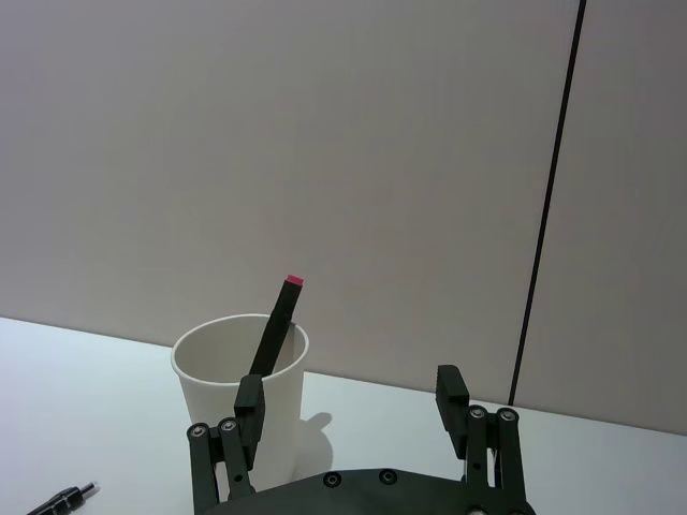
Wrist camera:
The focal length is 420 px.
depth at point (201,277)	0.438 m.
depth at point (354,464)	0.327 m.
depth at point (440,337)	0.388 m.
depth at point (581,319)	0.345 m.
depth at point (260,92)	0.350 m.
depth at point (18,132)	0.432 m.
